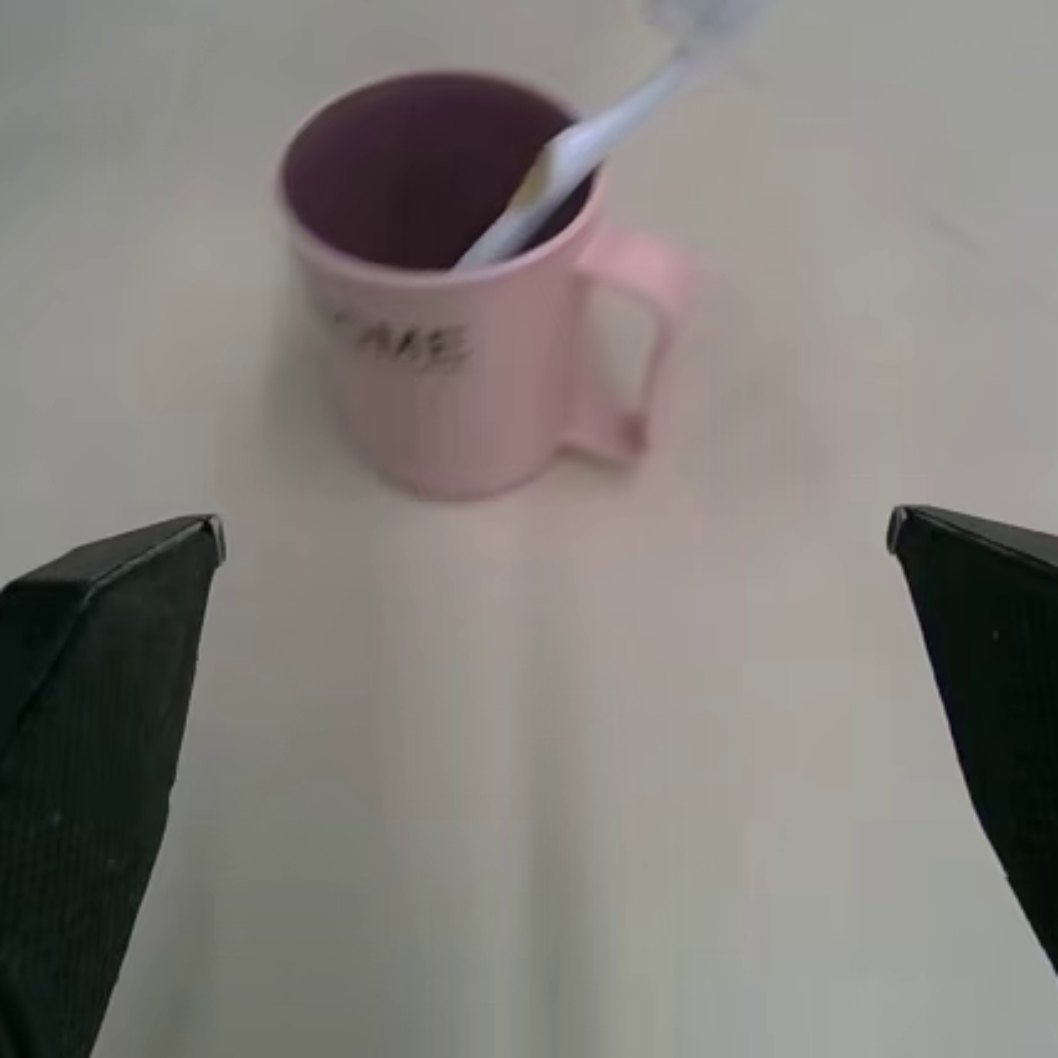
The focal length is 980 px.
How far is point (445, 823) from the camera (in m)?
0.245
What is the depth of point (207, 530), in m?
0.098
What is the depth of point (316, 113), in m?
0.239
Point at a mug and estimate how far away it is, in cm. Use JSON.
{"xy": [465, 376], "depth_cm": 23.8}
